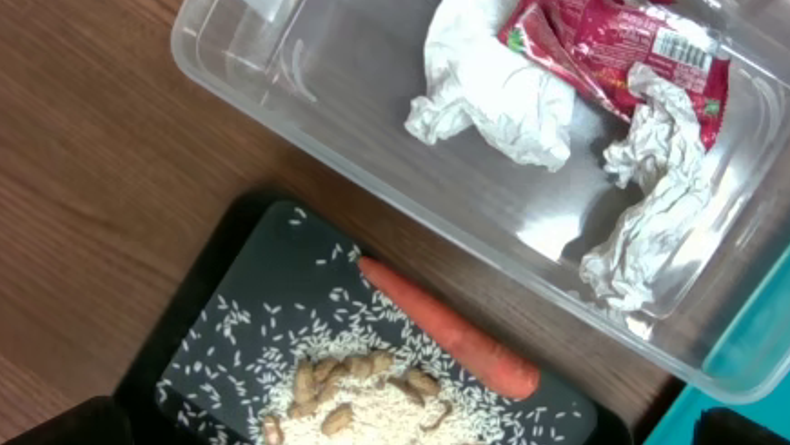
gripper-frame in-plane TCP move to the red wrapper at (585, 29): Right 0.091 meters and up 0.027 meters
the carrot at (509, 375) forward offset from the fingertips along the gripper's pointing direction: 0.199 meters
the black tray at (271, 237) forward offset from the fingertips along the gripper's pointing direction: 0.260 meters
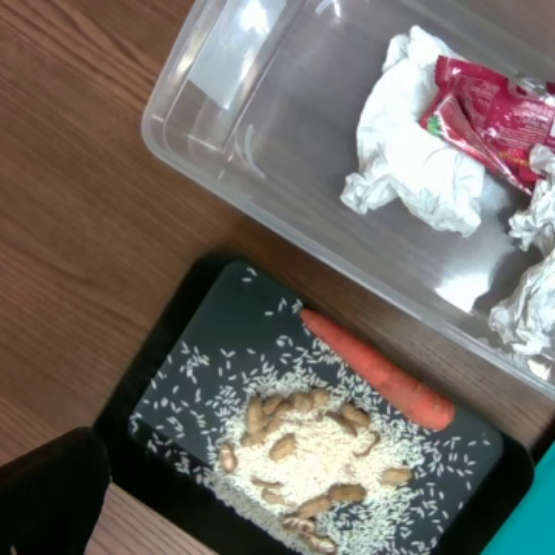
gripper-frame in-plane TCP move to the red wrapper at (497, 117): Right 0.093 meters and up 0.026 meters
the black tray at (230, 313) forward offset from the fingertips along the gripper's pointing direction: 0.253 meters
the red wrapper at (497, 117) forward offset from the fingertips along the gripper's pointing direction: 0.251 meters
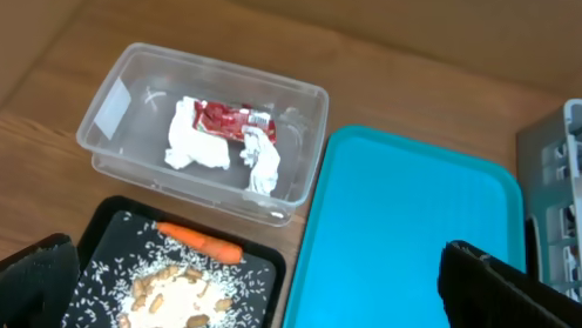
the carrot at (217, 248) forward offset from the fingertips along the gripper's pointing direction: 0.311 meters
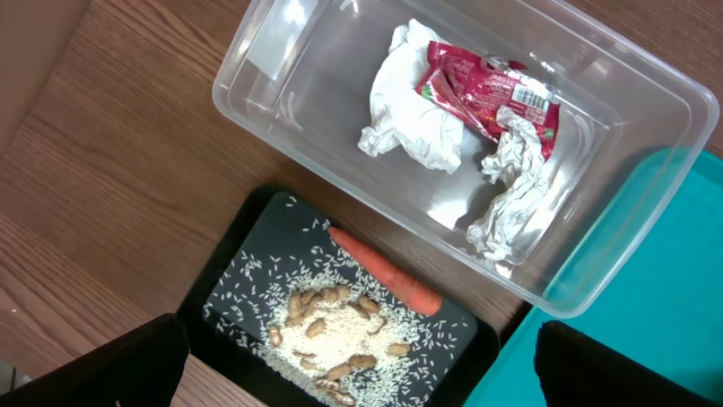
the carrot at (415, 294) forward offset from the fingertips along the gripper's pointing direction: 0.202 meters
